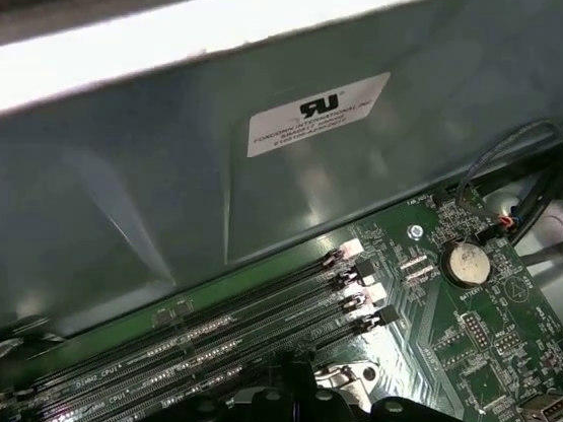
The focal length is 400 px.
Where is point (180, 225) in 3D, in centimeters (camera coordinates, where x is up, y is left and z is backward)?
(-0.4, 2.6, -10.4)

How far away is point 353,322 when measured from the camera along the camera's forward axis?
17.7 centimetres

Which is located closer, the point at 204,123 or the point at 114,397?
the point at 204,123

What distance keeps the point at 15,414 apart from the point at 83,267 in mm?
81

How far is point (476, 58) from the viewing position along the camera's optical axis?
8.8 centimetres

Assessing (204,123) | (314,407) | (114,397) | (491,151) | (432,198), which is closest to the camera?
(204,123)

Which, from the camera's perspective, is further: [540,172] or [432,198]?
[540,172]

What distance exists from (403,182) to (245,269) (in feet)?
0.260

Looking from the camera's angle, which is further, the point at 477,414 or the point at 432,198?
the point at 432,198

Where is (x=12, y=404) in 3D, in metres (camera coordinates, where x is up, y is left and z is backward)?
(-0.071, 0.098, -0.142)

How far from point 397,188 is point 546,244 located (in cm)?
10.8

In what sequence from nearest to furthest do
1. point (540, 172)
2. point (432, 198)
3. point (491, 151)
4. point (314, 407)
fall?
1. point (314, 407)
2. point (491, 151)
3. point (432, 198)
4. point (540, 172)

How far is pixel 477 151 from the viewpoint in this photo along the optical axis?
18.1cm

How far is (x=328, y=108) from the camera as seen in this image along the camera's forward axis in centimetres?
8.2

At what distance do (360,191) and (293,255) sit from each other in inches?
1.82

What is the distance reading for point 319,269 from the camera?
182 mm

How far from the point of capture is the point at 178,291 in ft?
0.567

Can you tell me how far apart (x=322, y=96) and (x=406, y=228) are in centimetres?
13.8

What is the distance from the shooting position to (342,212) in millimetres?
178

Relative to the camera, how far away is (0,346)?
0.135m

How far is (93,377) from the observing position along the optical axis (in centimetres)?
15.6

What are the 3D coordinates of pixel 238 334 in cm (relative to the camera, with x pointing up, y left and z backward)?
(-5.2, 1.8, -16.9)

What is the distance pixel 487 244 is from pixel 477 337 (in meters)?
0.046
